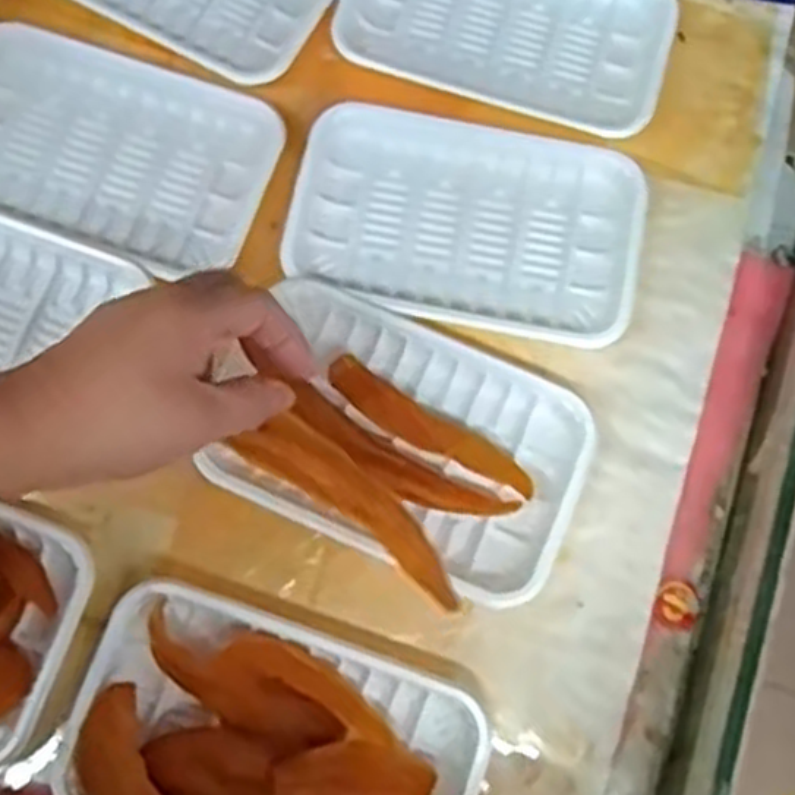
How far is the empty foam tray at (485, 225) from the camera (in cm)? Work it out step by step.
Opposite edges: (293, 193), (640, 257)
Real span: about 18.5 cm
Apparent span = sqrt((640 - 293)^2 + (257 - 193)^2) = 353 px
Focal length: about 1040 px
Distance = focal length * real span / apparent span = 1040 * 18.5 / 353 = 54.5 cm
